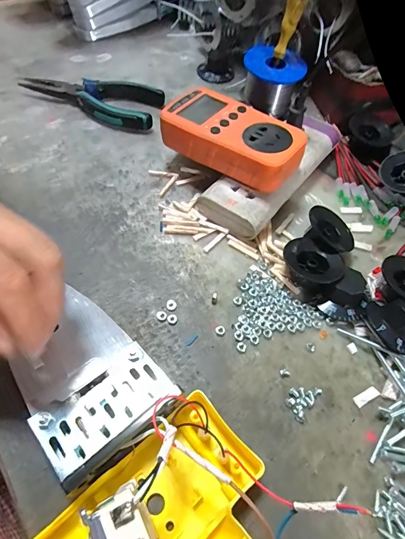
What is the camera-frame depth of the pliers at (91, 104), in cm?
37.9
